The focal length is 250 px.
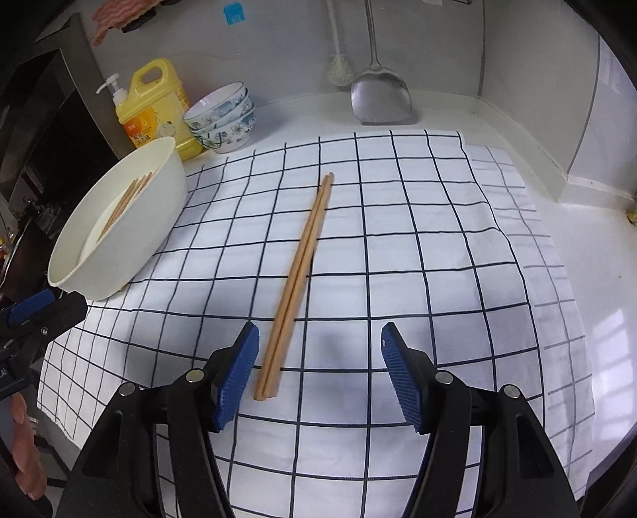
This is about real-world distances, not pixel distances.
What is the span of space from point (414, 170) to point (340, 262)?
150mm

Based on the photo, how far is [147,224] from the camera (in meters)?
0.220

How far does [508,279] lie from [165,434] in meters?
0.319

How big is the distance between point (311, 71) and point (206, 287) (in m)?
0.392

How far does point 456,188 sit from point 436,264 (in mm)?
111

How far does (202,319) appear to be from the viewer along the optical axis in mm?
197

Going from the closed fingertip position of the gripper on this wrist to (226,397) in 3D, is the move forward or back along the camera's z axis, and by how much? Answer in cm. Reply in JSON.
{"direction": "back", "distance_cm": 5.8}

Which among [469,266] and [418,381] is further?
[469,266]

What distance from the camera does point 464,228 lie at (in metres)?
0.200

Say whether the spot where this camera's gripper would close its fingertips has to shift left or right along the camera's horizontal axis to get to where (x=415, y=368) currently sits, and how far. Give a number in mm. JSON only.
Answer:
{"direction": "right", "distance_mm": 34}

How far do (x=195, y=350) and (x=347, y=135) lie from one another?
0.984 ft

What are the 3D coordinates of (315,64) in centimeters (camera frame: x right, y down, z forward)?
(-0.8, -35.7, 31.1)

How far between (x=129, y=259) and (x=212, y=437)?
0.206m

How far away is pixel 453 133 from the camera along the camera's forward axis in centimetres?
25.1

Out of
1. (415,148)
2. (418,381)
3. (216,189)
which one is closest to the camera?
(418,381)

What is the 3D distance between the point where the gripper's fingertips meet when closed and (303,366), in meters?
0.048

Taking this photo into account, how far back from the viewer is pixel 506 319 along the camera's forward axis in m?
0.149

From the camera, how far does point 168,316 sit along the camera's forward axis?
203 millimetres

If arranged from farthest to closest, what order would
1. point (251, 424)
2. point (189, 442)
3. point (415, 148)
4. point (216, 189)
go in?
1. point (216, 189)
2. point (415, 148)
3. point (251, 424)
4. point (189, 442)

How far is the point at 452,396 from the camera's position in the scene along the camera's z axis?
2.48 inches

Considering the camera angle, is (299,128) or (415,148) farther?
(299,128)

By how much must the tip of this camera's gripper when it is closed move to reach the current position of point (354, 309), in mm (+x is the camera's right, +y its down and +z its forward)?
(25, -8, 53)

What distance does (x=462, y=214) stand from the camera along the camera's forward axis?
20.9 centimetres

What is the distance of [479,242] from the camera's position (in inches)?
7.40

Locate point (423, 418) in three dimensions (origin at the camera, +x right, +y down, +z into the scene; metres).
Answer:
(0.032, 0.045, 0.061)

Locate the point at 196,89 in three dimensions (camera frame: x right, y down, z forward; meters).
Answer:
(-0.235, -0.349, 0.327)

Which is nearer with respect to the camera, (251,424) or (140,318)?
(251,424)
